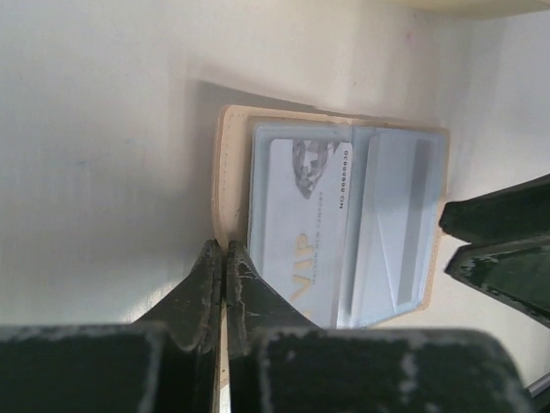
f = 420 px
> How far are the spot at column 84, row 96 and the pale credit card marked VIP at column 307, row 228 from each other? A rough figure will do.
About 93mm.
